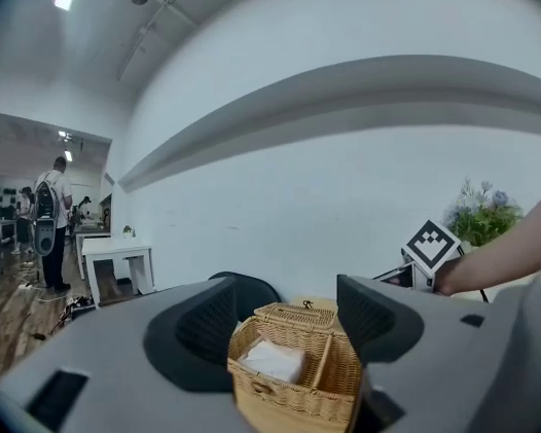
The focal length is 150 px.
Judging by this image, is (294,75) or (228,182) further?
(228,182)

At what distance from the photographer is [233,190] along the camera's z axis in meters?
0.708

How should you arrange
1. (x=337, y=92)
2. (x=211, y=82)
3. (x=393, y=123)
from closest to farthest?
1. (x=393, y=123)
2. (x=337, y=92)
3. (x=211, y=82)

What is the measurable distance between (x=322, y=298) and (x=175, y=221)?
3.262 feet

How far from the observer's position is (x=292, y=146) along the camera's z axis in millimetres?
556

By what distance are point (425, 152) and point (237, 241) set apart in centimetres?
79.8

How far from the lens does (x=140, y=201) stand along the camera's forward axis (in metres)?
1.421

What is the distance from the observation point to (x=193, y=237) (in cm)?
87.3

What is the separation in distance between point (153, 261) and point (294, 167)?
1465mm

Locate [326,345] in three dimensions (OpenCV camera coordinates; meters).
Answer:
(0.094, 0.231, 0.224)

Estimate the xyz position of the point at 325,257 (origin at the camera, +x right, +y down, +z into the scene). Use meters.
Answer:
(0.187, 0.144, 0.507)

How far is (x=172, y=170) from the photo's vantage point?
1.032 metres

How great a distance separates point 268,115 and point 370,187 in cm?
51.4

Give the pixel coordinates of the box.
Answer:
[297,379]

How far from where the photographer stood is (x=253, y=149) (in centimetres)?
65.1

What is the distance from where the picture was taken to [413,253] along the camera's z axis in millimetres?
166

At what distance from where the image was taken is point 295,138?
1.800 ft

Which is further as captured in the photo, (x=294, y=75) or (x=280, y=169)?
(x=280, y=169)
